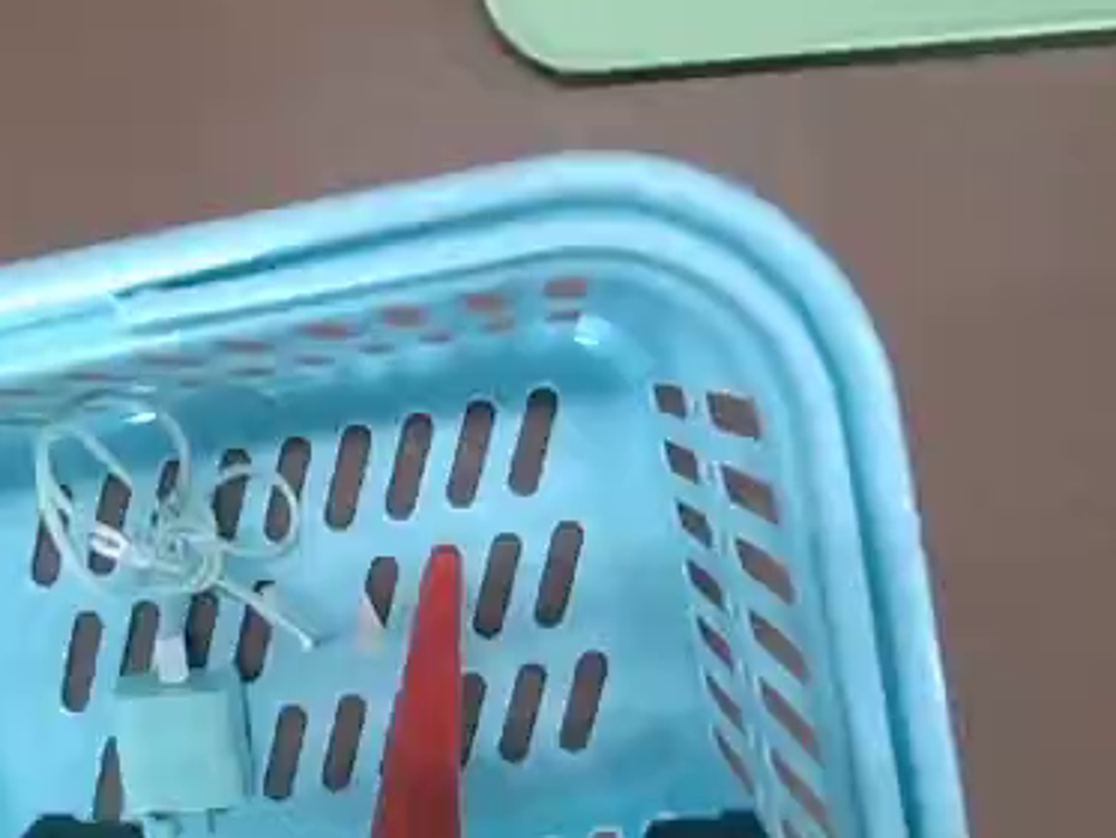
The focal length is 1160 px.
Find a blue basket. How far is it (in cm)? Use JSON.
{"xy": [827, 495], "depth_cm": 22.2}
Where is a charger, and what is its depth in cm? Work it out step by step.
Pixel: (184, 746)
Endpoints: (182, 638), (182, 818)
Apparent span = 818 − 638 = 180 px
Real span ≈ 6.1 cm
Depth = focal length × real span ÷ apparent span = 1160 × 6.1 ÷ 180 = 39.3 cm
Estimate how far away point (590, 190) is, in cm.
21.5
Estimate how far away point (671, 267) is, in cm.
21.9
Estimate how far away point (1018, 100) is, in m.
0.378
